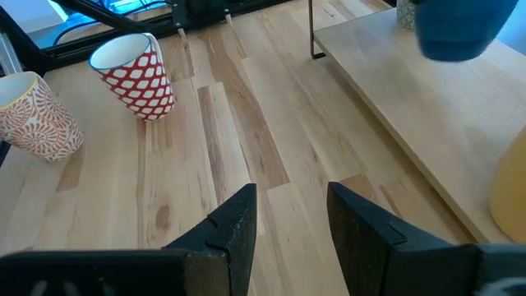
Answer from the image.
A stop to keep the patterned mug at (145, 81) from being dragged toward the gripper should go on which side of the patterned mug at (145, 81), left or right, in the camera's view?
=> right
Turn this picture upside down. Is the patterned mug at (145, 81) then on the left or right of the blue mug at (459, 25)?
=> right
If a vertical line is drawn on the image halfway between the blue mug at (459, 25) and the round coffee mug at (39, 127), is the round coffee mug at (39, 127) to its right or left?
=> left
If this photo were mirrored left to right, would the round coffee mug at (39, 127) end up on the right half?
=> yes
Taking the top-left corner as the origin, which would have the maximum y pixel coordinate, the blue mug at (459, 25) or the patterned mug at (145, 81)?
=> the patterned mug
